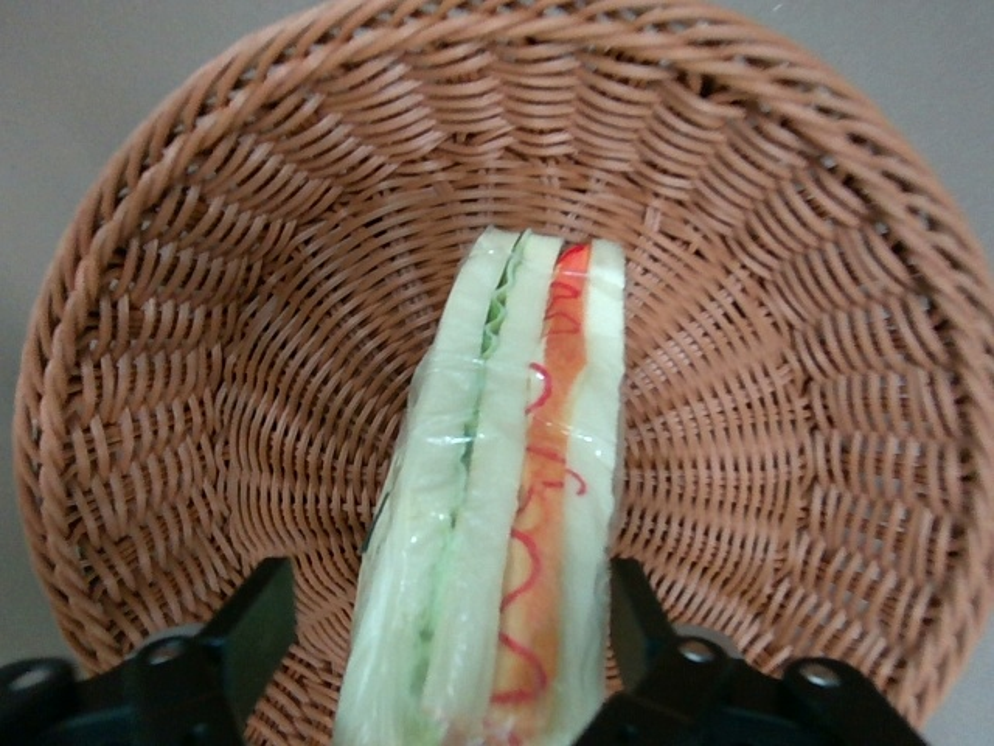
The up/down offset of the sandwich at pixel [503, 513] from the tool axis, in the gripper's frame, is 2.9 cm up.
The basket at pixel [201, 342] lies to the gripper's left.
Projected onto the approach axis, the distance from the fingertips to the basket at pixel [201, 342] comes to 5.4 cm.
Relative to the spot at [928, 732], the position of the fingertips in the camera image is higher.
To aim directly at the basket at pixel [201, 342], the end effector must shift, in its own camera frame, up.
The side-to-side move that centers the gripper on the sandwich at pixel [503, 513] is 1.3 cm right.
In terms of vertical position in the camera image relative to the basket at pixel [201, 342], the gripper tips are further down.
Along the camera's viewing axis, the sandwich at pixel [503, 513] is 13.1 cm out.
